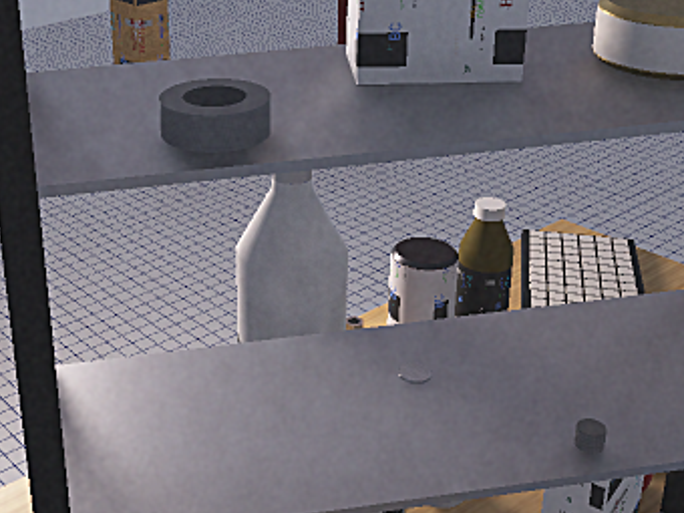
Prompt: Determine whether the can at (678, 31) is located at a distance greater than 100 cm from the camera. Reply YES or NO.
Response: NO.

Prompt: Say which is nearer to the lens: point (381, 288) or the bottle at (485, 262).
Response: That's the bottle at (485, 262).

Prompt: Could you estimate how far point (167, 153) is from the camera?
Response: Estimated at 48.9 cm.

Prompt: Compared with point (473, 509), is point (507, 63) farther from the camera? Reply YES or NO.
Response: NO.

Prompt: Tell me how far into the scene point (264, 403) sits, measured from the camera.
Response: Around 67.3 cm.

